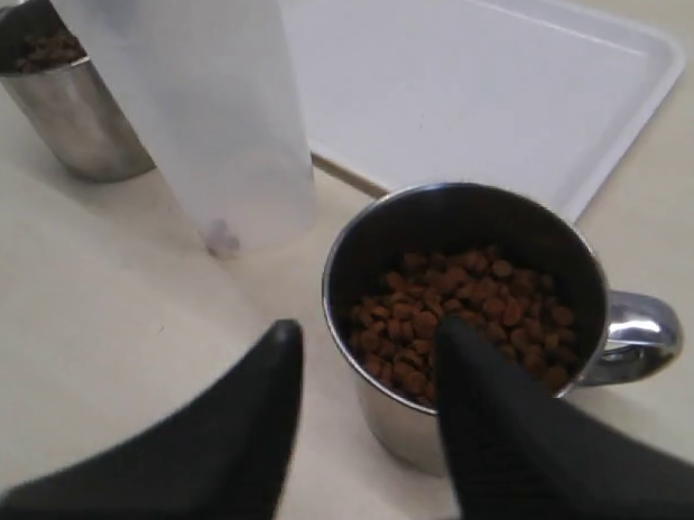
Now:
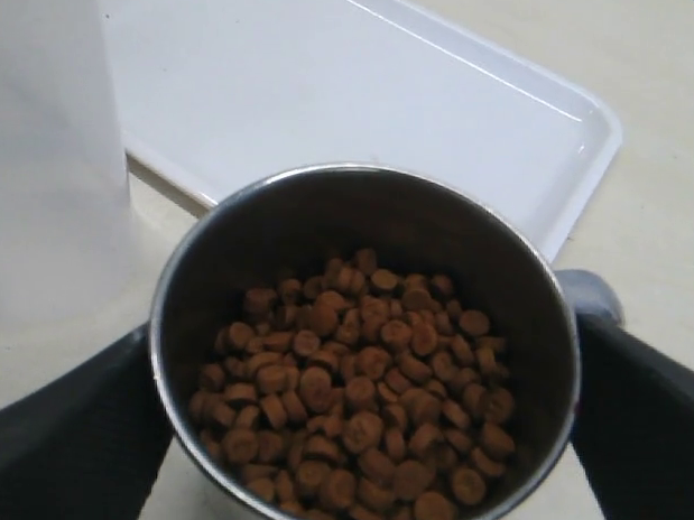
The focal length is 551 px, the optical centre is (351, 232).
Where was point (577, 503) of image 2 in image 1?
hidden
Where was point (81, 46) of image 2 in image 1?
[285, 90]
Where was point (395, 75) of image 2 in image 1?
[479, 54]
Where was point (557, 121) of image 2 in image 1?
[625, 60]
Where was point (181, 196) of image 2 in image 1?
[339, 174]
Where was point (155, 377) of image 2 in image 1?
moved
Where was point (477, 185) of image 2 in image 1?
[556, 126]
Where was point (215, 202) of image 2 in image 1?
[362, 174]
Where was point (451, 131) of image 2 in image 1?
[531, 88]
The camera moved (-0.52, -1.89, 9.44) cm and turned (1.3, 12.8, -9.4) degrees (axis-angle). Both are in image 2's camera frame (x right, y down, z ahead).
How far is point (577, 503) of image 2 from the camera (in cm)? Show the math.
Match in image 1: hidden, so can't triangulate
Depth ~ 17.9 cm
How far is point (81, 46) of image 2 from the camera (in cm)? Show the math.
Match in image 1: (285, 90)
Lens distortion: small
With the camera's turn undone = (285, 90) rotated by (-1.3, -12.8, 9.4) degrees = (181, 77)
Disparity in x = 181 - 81 = 100 px
Pixels from centre = 181 - 351 = -170 px
Depth = (focal length * move right - pixels from centre * move ahead) / disparity = (551 * (-0.52) - (-170) * 9.44) / 100 = (-286.52 - (-1604.8)) / 100 = 1318.28 / 100 = 13.2 cm
